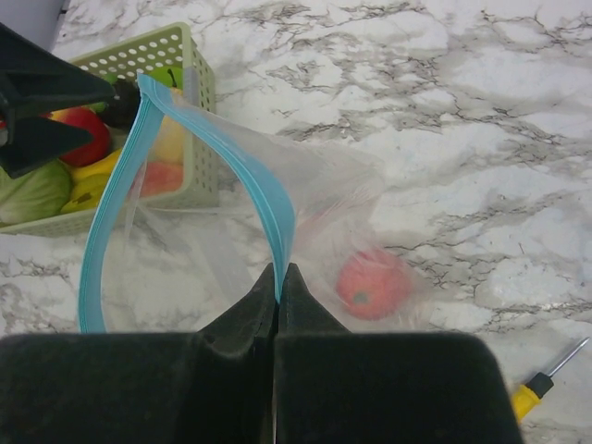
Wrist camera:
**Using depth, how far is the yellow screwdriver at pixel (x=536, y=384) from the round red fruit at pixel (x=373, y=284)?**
6.2 inches.

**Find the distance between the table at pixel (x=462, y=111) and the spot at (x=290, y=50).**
8.8 inches.

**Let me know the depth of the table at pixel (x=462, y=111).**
15.1 inches.

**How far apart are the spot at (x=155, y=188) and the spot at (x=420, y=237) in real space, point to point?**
11.6 inches.

